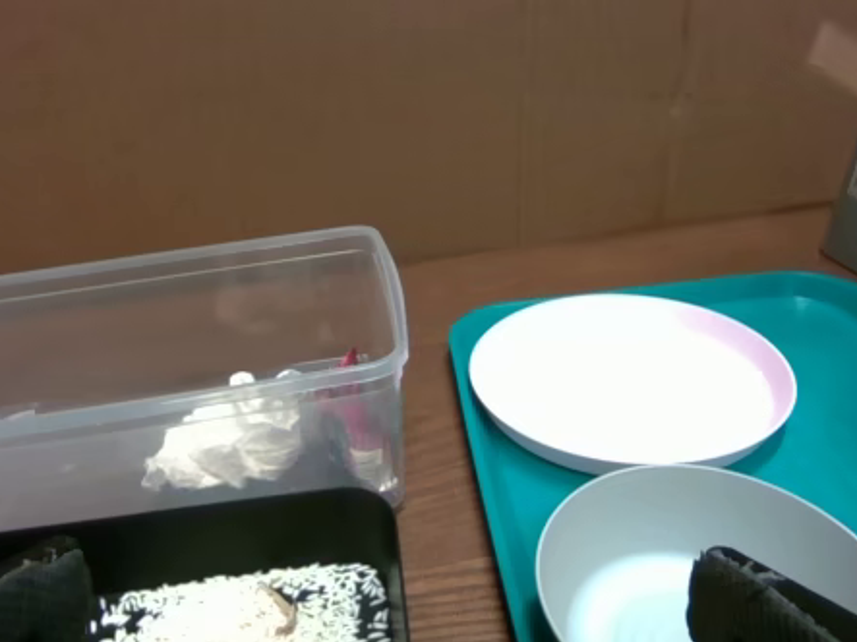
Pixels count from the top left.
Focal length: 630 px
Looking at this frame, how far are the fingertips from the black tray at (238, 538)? My estimate: 21.3 centimeters.
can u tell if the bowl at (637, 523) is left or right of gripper The bowl at (637, 523)? right.
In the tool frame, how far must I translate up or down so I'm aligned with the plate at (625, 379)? It's 12.0 centimeters down in the gripper's frame.
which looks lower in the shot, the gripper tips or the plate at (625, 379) In the shot, the gripper tips appear lower than the plate at (625, 379).
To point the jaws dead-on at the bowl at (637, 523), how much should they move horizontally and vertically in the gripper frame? Go 10.6 centimeters right and 11.4 centimeters down.
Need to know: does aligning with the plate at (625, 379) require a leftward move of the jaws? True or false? false
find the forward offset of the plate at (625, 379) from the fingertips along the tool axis About 27.8 centimeters, forward only.
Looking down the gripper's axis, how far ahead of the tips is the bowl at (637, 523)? That'd be 14.0 centimeters.
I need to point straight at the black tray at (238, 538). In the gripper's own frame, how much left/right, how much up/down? Shift 7.0 centimeters left and 13.3 centimeters down.
